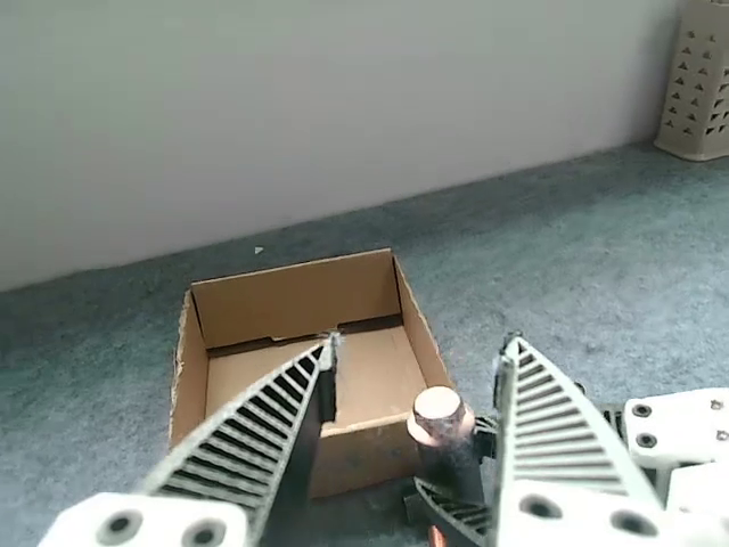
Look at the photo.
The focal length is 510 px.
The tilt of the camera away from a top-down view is 54 degrees.
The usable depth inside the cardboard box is 2.0 inches.
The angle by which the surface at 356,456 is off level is 88 degrees.
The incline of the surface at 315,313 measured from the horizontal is 64 degrees.
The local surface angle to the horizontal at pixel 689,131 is 89 degrees.
